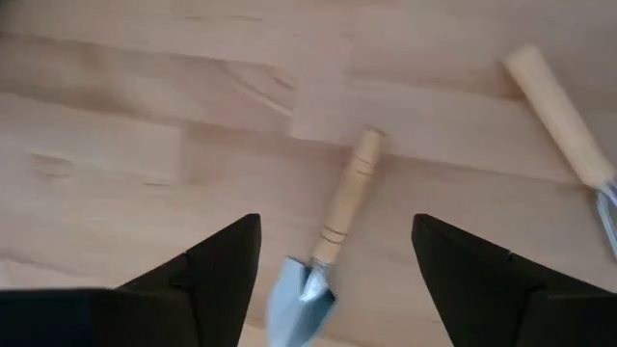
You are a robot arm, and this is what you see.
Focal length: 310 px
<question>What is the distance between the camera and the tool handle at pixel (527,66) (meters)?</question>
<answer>0.178 m</answer>
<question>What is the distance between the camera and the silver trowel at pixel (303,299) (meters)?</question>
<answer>0.219 m</answer>
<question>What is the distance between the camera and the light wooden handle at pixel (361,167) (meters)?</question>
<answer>0.199 m</answer>
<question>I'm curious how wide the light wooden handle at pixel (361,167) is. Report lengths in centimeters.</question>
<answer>1.8 cm</answer>
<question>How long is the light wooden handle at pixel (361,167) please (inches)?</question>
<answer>3.7 in</answer>
